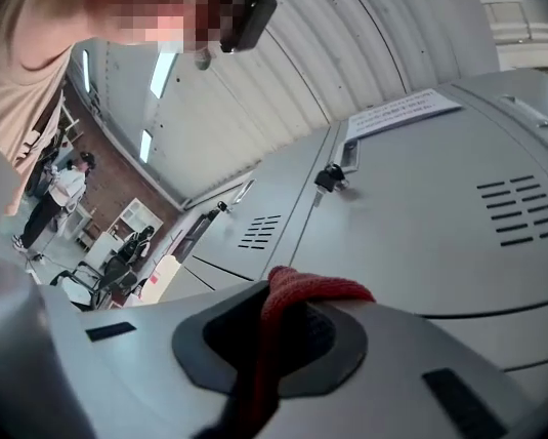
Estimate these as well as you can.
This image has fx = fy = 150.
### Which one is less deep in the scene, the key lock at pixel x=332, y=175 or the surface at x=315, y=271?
The closer one is the surface at x=315, y=271.

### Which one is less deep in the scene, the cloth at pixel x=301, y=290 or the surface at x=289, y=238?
The closer one is the cloth at pixel x=301, y=290.

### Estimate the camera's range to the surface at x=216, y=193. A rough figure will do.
291 cm.

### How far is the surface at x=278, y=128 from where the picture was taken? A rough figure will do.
Roughly 158 cm from the viewpoint.

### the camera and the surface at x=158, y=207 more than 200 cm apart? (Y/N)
Y

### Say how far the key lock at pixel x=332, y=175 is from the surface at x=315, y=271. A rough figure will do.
About 11 cm, straight-line.

